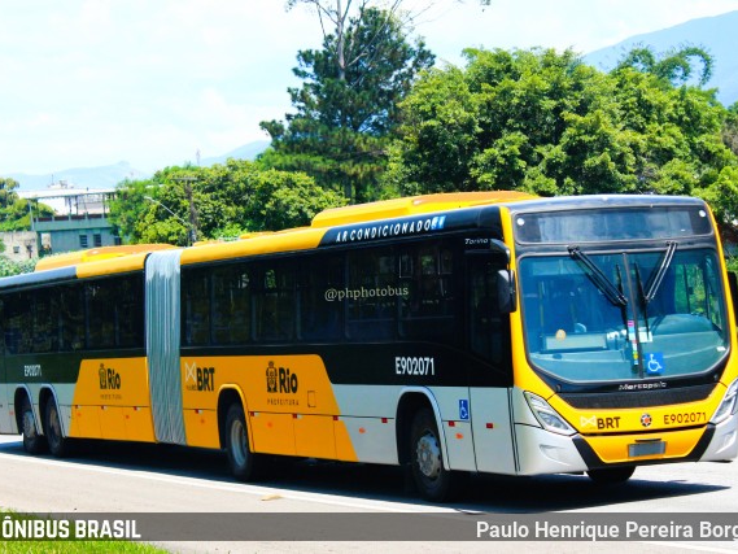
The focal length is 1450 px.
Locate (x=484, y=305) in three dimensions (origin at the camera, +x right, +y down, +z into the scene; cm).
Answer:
(111, 28, 1395)

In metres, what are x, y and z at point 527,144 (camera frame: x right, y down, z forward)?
(6.17, -5.16, 56.45)

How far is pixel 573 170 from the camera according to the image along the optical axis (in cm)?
5574

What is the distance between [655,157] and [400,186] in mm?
11987

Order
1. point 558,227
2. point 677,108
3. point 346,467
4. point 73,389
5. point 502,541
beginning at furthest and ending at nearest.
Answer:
point 677,108 → point 73,389 → point 346,467 → point 558,227 → point 502,541

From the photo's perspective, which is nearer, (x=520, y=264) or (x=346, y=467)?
(x=520, y=264)

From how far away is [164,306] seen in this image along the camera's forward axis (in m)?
21.5

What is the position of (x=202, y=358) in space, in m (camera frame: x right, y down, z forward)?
(-2.32, 1.14, 20.22)

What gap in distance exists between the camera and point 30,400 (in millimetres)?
26381

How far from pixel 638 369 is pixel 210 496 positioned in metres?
5.89

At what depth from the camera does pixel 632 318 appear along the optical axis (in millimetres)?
13595

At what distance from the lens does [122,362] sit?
22802mm

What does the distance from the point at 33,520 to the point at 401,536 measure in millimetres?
3786

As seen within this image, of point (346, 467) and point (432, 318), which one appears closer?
point (432, 318)

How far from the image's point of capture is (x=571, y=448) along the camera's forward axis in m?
13.2

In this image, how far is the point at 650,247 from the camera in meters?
14.0

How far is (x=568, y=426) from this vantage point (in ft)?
43.3

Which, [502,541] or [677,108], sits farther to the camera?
[677,108]

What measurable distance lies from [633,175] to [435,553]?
45.7m

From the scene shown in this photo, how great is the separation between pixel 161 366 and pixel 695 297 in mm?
9880

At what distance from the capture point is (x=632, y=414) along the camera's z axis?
43.8 feet

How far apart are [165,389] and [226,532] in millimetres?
8434

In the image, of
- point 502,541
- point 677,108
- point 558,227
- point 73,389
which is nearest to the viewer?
point 502,541
